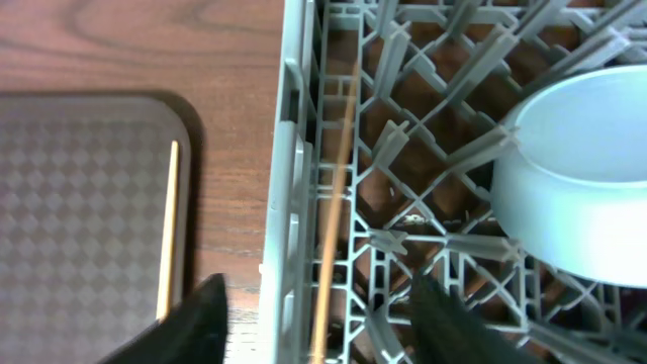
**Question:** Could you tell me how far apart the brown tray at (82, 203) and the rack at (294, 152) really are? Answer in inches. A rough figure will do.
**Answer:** 8 in

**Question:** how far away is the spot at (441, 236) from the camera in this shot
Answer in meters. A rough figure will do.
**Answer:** 0.22 m

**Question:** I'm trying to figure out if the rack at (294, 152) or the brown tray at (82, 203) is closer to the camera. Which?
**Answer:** the rack

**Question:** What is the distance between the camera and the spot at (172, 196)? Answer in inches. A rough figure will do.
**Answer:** 10 in

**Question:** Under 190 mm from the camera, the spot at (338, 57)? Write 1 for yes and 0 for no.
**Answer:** 0

